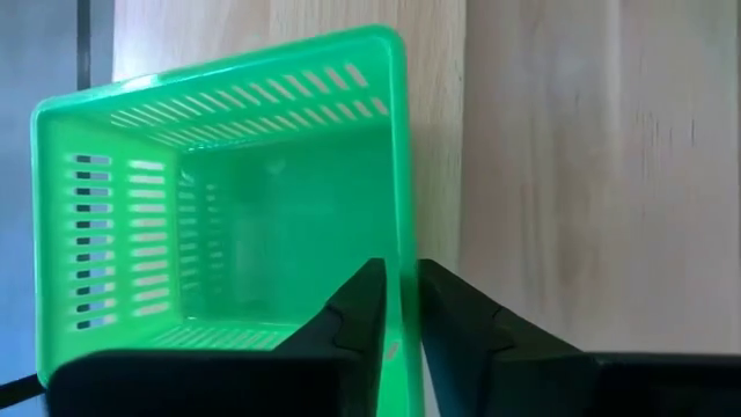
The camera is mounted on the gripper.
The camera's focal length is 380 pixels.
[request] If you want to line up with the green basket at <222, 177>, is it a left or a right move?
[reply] The green basket at <222, 177>? left.
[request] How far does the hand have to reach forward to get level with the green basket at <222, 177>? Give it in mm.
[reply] 83 millimetres along the approach axis.
